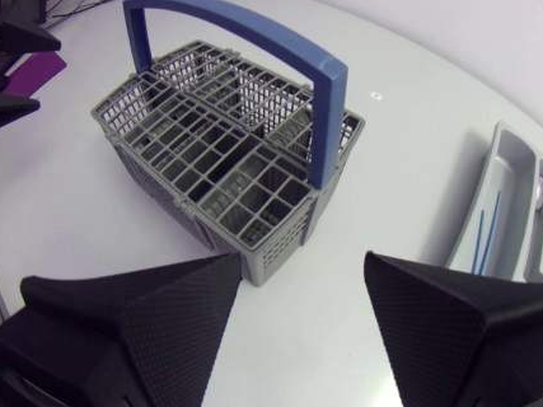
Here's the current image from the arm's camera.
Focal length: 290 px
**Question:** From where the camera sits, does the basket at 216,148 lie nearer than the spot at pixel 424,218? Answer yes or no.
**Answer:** Yes.

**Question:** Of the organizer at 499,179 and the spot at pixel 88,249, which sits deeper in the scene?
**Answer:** The organizer at 499,179.

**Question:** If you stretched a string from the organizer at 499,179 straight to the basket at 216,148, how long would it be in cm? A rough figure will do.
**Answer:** 41 centimeters.

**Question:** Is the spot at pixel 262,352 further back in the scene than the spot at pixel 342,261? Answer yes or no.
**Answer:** No.

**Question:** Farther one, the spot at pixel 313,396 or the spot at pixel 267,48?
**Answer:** The spot at pixel 313,396.

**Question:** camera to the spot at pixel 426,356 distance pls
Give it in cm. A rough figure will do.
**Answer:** 6 centimeters.

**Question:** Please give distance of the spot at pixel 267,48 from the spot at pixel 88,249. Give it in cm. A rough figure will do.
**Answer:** 30 centimeters.

